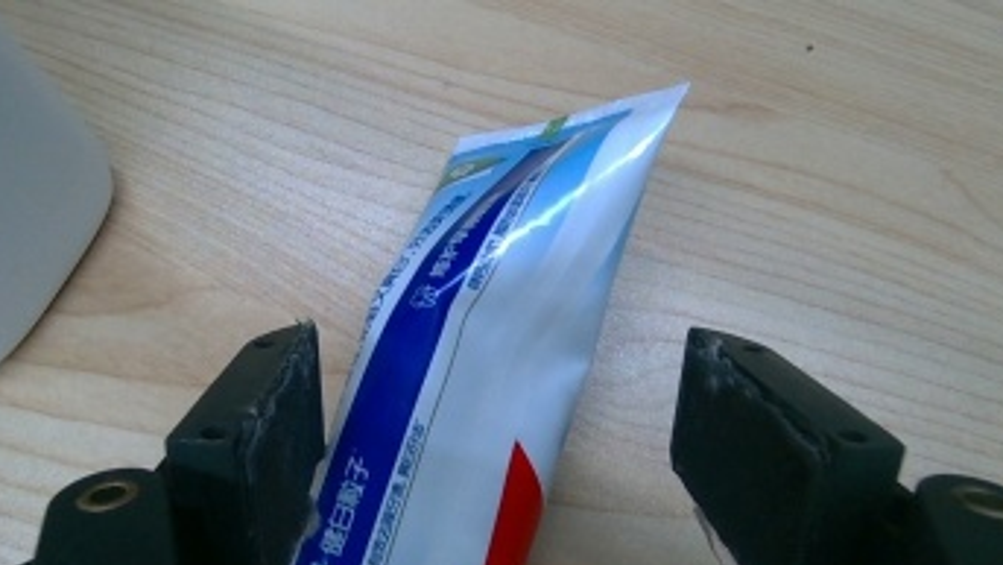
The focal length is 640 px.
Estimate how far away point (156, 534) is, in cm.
6.2
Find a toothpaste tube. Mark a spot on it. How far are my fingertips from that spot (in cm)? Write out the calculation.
Where the fingertips would meet: at (496, 400), depth ≈ 11.2 cm
Toothpaste tube: at (483, 320), depth ≈ 11.1 cm
Ahead = object depth - fingertip depth = 11.1 - 11.2 = -0.1 cm
Right of the fingertips ≈ -0.2 cm
Down from the fingertips ≈ -1.4 cm
Straight-line distance = √(ahead² + right² + down²) = √((-0.1)² + (-0.2)² + (-1.4)²) = 1.4 cm
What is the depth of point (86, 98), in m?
0.16
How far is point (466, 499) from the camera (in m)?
0.11
